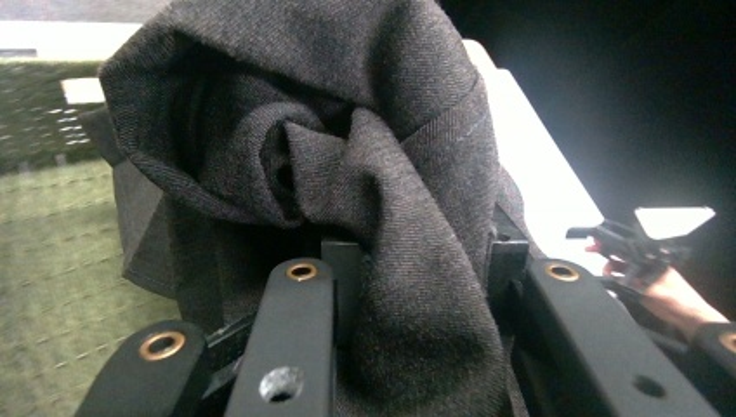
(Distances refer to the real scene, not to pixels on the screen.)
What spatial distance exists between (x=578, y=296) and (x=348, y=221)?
4.6 centimetres

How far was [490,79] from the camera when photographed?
778 millimetres

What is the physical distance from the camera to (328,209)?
82 millimetres

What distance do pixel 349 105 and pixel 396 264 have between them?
0.127 feet

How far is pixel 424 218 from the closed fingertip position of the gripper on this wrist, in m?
0.040

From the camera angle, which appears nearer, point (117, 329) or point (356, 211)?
point (356, 211)

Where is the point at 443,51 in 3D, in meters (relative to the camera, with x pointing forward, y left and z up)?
(0.076, -0.015, 0.032)

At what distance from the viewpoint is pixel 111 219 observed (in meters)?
0.341

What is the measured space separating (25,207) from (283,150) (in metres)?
0.357

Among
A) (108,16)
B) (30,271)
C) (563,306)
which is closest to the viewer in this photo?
(563,306)

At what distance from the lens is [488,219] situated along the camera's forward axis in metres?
0.080

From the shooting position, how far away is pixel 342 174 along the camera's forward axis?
8.0 cm

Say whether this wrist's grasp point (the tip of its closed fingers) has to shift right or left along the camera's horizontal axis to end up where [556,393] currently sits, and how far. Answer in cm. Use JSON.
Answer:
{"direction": "right", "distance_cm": 2.3}

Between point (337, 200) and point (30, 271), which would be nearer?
point (337, 200)

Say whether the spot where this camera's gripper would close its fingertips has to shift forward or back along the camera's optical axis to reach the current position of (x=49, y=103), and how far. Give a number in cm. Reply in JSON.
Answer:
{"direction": "forward", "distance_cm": 18.4}

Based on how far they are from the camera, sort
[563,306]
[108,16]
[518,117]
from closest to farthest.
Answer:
[563,306]
[108,16]
[518,117]

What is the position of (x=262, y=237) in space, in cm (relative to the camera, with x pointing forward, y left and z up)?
(10.1, 2.8, -0.8)

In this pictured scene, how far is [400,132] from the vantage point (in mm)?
81

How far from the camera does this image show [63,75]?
0.280 m

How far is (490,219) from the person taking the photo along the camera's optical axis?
80 mm

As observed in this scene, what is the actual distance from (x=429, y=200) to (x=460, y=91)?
0.078 feet

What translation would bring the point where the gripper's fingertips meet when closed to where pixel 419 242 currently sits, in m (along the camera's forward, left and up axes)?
(-0.041, 0.000, -0.004)

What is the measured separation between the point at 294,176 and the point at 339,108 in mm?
19

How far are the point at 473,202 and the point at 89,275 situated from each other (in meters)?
0.357

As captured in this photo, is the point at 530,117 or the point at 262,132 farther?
the point at 530,117

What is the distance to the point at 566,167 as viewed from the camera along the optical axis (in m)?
0.765

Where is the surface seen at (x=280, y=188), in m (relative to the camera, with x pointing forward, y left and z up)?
(0.087, 0.020, 0.005)
